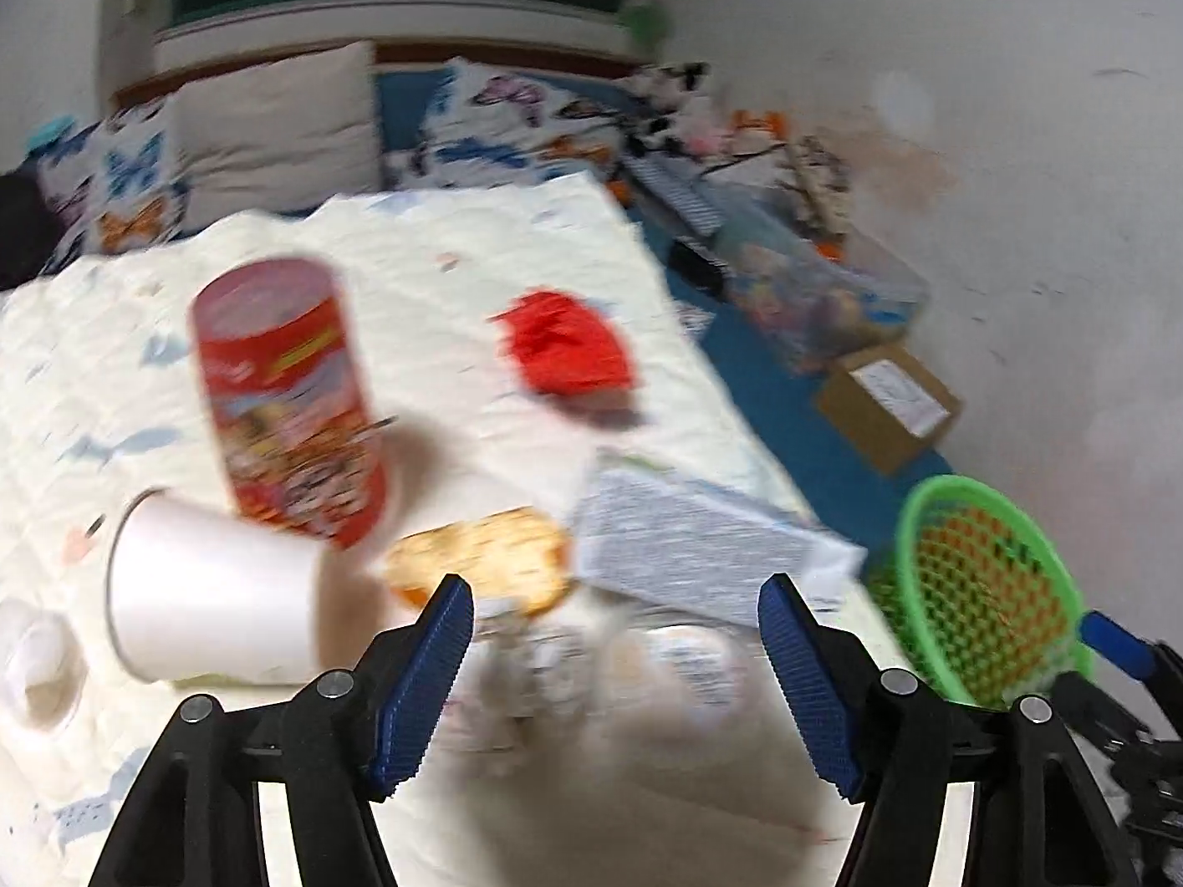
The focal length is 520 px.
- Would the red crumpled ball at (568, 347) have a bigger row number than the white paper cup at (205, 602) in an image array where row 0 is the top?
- no
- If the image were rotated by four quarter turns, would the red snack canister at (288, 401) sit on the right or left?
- left
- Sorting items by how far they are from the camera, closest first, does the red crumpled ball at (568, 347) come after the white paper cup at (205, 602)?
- yes
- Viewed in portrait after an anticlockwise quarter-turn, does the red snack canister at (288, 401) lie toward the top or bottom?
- bottom
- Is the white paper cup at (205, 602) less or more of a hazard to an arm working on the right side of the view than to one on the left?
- less
